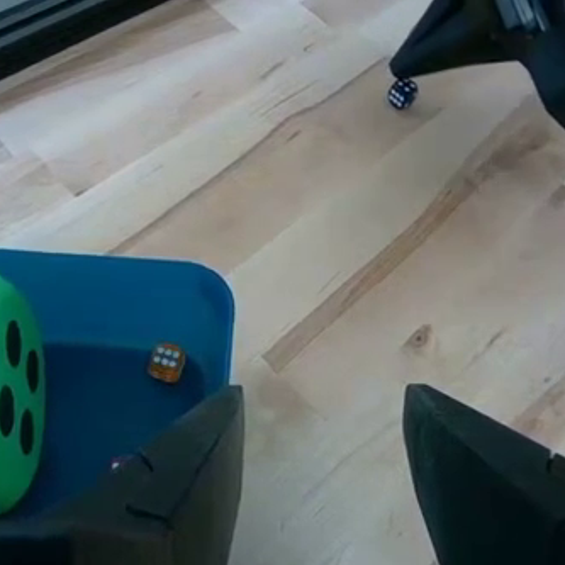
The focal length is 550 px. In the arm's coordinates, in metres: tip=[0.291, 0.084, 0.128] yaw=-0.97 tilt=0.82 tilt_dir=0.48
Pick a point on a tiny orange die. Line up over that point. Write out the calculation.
Tiny orange die: pixel (167, 362)
Going straight down, the gripper lands at: (259, 501)
Error right in the image ≈ -0.044 m
Error up in the image ≈ 0.057 m
Image right, in the arm's axes = (cos(yaw), sin(yaw)) = (cos(-0.97), sin(-0.97)) = (0.565, -0.825)
Image up, in the arm's axes = (-sin(yaw), cos(yaw)) = (0.825, 0.565)
Move = error right × image right + error up × image up = -0.044 × (0.565, -0.825) + 0.057 × (0.825, 0.565) = (0.022, 0.069) m
Target = tip + move = (0.291, 0.084) + (0.022, 0.069) = (0.313, 0.153) m
Length of the move = √(0.022² + 0.069²) = 0.072 m
Already lined up (within 0.02 m)? 0.072 ≥ 0.02, so no
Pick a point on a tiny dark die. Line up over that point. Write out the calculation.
Tiny dark die: pixel (402, 95)
Going straight down, the gripper lands at: (259, 501)
Error right in the image ≈ 0.087 m
Error up in the image ≈ 0.248 m
Image right, in the arm's axes = (cos(yaw), sin(yaw)) = (cos(-0.97), sin(-0.97)) = (0.565, -0.825)
Image up, in the arm's axes = (-sin(yaw), cos(yaw)) = (0.825, 0.565)
Move = error right × image right + error up × image up = 0.087 × (0.565, -0.825) + 0.248 × (0.825, 0.565) = (0.254, 0.068) m
Target = tip + move = (0.291, 0.084) + (0.254, 0.068) = (0.545, 0.152) m
Length of the move = √(0.254² + 0.068²) = 0.263 m
Already lined up (within 0.02 m)? 0.263 ≥ 0.02, so no
